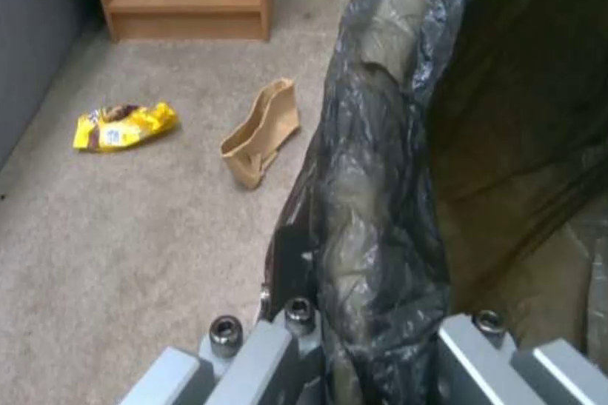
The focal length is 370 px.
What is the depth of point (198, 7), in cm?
84.7
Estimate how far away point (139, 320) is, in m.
0.48
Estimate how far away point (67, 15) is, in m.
0.85
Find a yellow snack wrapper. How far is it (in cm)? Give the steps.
Pixel: (124, 124)
Opposite edges: (74, 134), (178, 121)
Apparent size = √((178 - 74)² + (134 - 121)²) = 105 px
True size ≈ 18.9 cm
Distance from the camera = focal length × true size / apparent size = 370 × 18.9 / 105 = 66.6 cm
